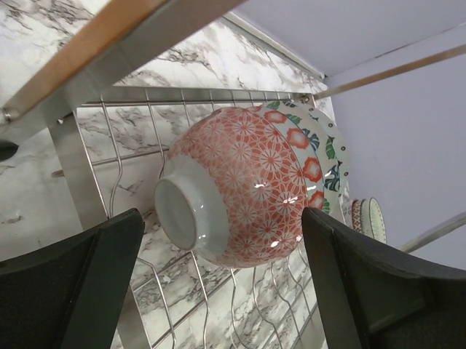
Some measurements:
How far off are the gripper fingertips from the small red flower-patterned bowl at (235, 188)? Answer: 0.016 meters.
